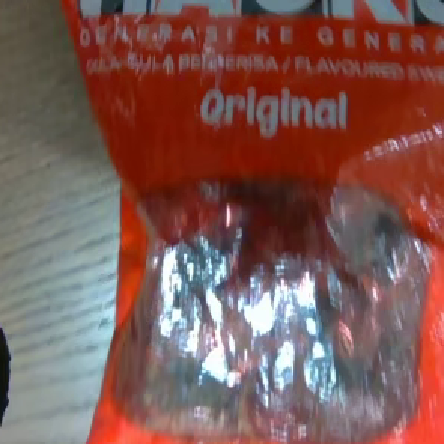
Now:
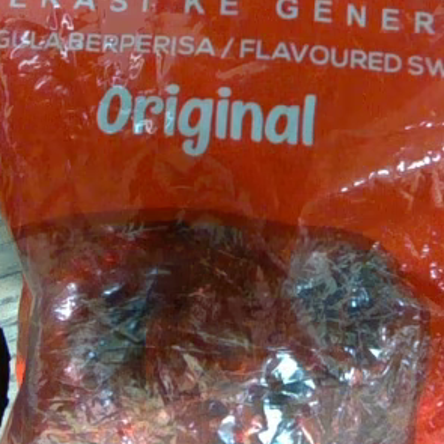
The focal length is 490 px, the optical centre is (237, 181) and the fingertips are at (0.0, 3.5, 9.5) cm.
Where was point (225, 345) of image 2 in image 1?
[287, 267]
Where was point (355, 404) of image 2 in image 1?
[379, 316]
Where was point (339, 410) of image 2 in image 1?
[368, 319]
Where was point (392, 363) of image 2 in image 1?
[404, 286]
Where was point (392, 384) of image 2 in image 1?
[404, 303]
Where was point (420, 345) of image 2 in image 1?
[423, 272]
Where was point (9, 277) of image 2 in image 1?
[104, 242]
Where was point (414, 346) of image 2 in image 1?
[419, 274]
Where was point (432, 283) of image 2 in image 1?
[430, 226]
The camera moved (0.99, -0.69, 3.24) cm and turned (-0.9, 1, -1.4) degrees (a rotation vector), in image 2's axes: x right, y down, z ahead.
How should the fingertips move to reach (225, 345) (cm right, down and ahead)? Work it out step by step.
In image 1: (287, 267)
Lens distortion: small
With the camera's turn undone = (287, 267) rotated by (0.9, -1, 1.4) degrees = (276, 260)
Disparity in y = 260 - 345 = -85 px
Pixels from centre = 260 - 181 = 79 px
Depth = (focal length * move down - pixels from centre * move ahead) / disparity = (490 * (-0.69) - 79 * 3.24) / (-85) = (-338.1 - 255.96) / (-85) = -594.06 / (-85) = 7.0 cm
Right of the camera = (x - centre x) * depth / focal length = (225 - 237) * 7.0 / 490 = -0.2 cm
Down from the camera = (y - centre y) * depth / focal length = (345 - 181) * 7.0 / 490 = 2.3 cm
Offset = (right, down, depth) - fingertips = (-0.2, 2.3, 7.0) - (0.0, 3.5, 9.5) = (-0.2, -1.2, -2.5) cm
Between the fingers? no
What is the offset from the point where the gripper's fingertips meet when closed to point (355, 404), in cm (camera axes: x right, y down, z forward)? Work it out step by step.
In image 1: (379, 316)
Lens distortion: small
With the camera's turn undone = (379, 316) rotated by (0.9, -1, 1.4) degrees = (366, 310)
Disparity in y = 310 - 404 = -94 px
Pixels from centre = 310 - 181 = 129 px
Depth = (focal length * move down - pixels from centre * move ahead) / disparity = (490 * (-0.69) - 129 * 3.24) / (-94) = (-338.1 - 417.96) / (-94) = -756.06 / (-94) = 8.0 cm
Right of the camera = (x - centre x) * depth / focal length = (355 - 237) * 8.0 / 490 = 1.9 cm
Down from the camera = (y - centre y) * depth / focal length = (404 - 181) * 8.0 / 490 = 3.6 cm
Offset = (right, down, depth) - fingertips = (1.9, 3.6, 8.0) - (0.0, 3.5, 9.5) = (1.9, 0.1, -1.5) cm
Between the fingers? yes
